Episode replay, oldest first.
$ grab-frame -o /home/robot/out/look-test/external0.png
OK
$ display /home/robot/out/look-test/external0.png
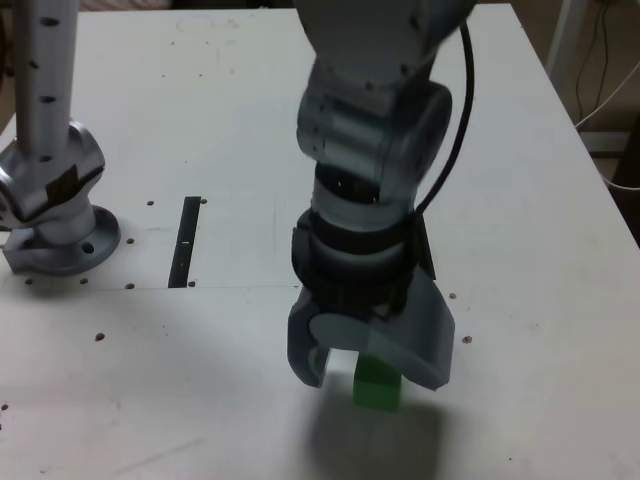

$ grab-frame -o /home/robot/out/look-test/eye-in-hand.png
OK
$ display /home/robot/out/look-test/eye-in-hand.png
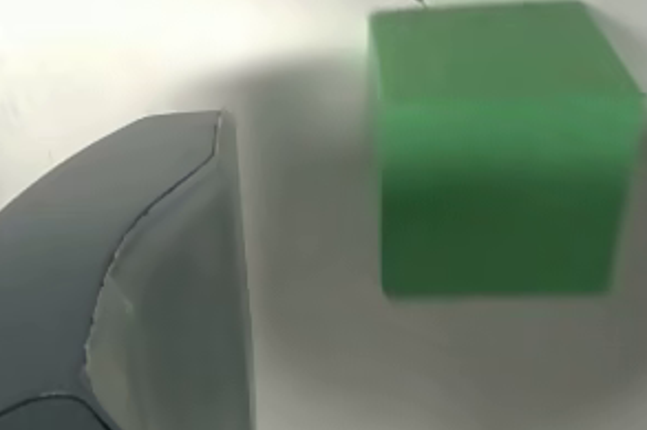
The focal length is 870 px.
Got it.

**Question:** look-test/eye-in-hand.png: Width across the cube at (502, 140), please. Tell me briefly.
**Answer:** Probably around 4.0 cm.

